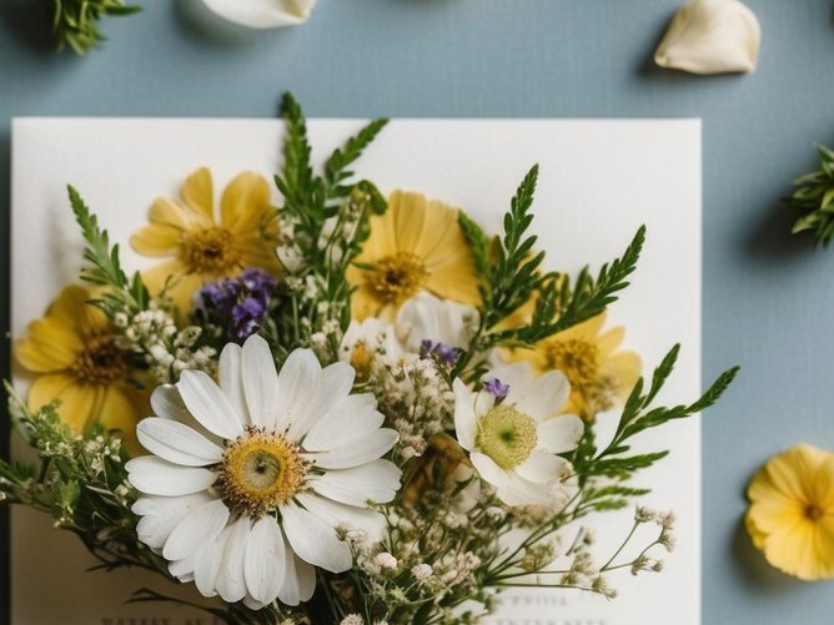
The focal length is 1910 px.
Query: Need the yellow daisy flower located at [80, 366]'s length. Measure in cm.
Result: Looks like 3.1 cm.
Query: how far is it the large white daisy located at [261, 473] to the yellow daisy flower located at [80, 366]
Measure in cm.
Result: Roughly 5.3 cm.
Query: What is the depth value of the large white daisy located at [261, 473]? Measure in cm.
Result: I'd estimate 34.7 cm.
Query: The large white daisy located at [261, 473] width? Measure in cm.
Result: Probably around 4.8 cm.
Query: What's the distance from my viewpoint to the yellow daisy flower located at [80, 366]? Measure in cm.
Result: 37.8 cm or so.
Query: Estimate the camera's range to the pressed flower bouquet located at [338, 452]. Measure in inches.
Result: Close to 13.6 in.
